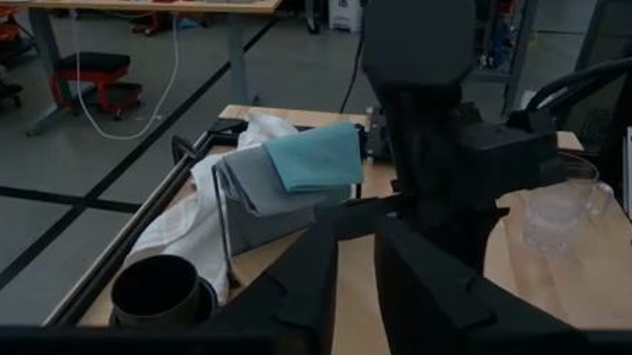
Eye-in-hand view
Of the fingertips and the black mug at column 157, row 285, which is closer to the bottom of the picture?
The black mug at column 157, row 285

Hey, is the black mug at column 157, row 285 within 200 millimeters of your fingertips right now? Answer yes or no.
No

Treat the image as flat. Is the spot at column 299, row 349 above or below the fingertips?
Below

